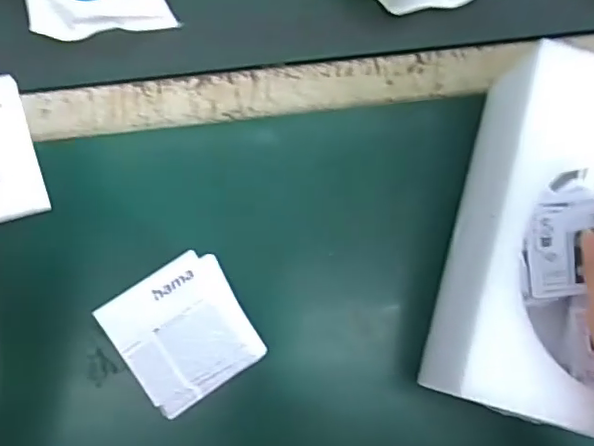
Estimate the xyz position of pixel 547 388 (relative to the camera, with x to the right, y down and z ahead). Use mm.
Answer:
(149, 99, 344)

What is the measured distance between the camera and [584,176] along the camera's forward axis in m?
0.403

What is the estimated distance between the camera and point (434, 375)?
37.7 cm

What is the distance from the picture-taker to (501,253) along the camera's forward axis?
35.0cm

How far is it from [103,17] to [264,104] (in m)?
0.136

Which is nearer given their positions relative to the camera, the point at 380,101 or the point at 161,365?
the point at 161,365

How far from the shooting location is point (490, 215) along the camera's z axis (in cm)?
37.0

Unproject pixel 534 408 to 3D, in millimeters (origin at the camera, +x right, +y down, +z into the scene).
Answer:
(140, 111, 341)

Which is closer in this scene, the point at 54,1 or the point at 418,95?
the point at 54,1

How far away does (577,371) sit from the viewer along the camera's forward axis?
38.5 cm

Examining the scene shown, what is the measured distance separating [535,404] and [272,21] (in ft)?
1.158

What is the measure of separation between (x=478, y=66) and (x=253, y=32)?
7.29 inches

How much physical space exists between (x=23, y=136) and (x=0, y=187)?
3.1 centimetres

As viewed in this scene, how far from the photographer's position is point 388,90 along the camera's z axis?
1.477ft

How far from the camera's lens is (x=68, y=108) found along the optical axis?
16.37 inches

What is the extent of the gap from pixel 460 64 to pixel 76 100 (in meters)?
0.295

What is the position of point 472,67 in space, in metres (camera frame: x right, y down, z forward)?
(0.136, -0.120, 0.459)

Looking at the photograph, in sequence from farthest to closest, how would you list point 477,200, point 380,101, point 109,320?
point 380,101 > point 477,200 > point 109,320

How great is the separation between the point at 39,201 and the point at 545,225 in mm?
326

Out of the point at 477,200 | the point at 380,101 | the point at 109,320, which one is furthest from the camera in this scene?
the point at 380,101

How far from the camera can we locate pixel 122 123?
421mm

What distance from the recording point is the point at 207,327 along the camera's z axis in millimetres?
363

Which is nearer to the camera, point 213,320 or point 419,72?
point 213,320
